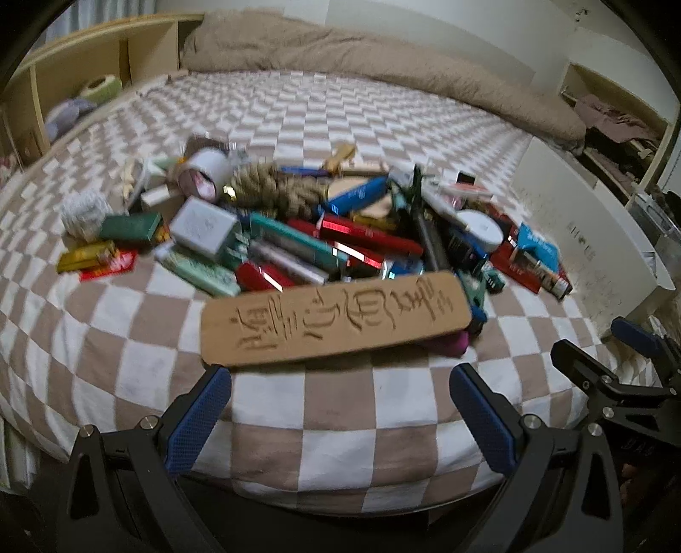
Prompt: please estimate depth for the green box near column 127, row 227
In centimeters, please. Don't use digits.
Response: sixteen centimetres

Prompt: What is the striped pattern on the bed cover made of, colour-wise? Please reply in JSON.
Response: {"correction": "The bed cover is checkered, not striped", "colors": ["brown", "white"]}

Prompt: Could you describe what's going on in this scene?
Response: A pile of mixed small items, including colorful tubes, little boxes and a bundle of rope, sits on a bed, with a flat brown piece bearing carved markings in front. Black gripper fingers with blue pads reach in from the bottom of the view. Shelves stand on both sides, and a long beige cushion or rolled bedding lies at the back.

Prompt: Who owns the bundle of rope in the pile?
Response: Can't tell from a photo.

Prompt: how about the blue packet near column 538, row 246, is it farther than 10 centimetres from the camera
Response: yep

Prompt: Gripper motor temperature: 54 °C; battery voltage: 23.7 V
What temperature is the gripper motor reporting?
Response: The gripper motor is reporting 54 °C.

